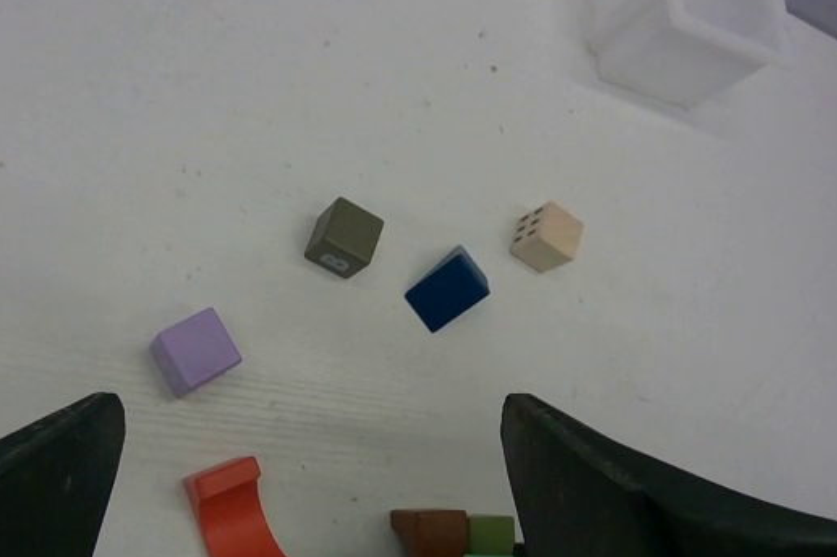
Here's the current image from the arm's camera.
If the purple cube at [196, 352] stays put and the blue block at [447, 289] is nudged sideways toward it, is the blue block at [447, 289] nudged left or right?
Options: left | right
-> left
If you rotated this photo by 180 degrees, would the purple cube at [196, 352] be the lower of the two, compared with the dark olive cube at [344, 237]?
Options: yes | no
-> no
If you listed the objects in the order a Hebrew reader scans a line, which comes first, the blue block at [447, 289] or the purple cube at [196, 352]?
Options: the purple cube | the blue block
-> the blue block
Rotate the picture 90 degrees anticlockwise: which edge, bottom or top, is the red-orange arch block at [240, 530] now closer to?
Options: top | bottom
-> bottom
For someone opposite the camera, to bring the beige cube at [544, 237] closer to the red-orange arch block at [240, 530], should I say move it to your left or right?
Options: right | left
-> right
Should an alarm that triggers when the beige cube at [544, 237] is right of the gripper in the camera view stay silent?
Options: yes | no
-> no
